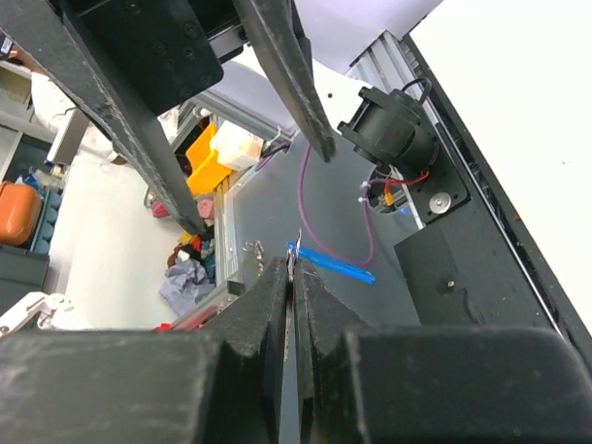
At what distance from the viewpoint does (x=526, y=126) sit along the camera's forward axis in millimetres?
449

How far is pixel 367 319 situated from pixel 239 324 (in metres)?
0.488

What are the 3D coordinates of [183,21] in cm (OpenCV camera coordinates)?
(-4.6, -8.2, 15.5)

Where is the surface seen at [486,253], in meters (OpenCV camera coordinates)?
(0.221, 0.036, 0.440)

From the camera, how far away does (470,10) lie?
55.7cm

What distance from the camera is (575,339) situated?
356 mm

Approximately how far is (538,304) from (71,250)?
238.3 cm

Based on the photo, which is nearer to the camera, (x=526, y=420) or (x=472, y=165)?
(x=526, y=420)

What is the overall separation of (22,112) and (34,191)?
27.47 inches

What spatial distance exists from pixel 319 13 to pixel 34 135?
8.791 feet

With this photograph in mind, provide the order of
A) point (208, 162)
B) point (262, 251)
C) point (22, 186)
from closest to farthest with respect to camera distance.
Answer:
1. point (262, 251)
2. point (208, 162)
3. point (22, 186)

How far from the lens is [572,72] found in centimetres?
42.4

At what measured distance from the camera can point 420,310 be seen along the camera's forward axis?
479mm

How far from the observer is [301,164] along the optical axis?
76.5cm

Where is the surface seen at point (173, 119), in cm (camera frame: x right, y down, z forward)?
(-43.1, -35.8, 133.7)

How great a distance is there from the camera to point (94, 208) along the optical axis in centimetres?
244.1

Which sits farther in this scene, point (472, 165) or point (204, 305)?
point (204, 305)

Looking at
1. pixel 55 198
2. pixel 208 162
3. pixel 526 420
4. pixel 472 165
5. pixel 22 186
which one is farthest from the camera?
pixel 55 198

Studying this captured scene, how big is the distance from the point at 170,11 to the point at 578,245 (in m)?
0.414

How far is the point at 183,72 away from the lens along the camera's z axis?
16.8 centimetres

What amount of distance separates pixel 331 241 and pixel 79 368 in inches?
24.31

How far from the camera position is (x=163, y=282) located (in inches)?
96.64

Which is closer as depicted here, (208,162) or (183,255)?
(208,162)
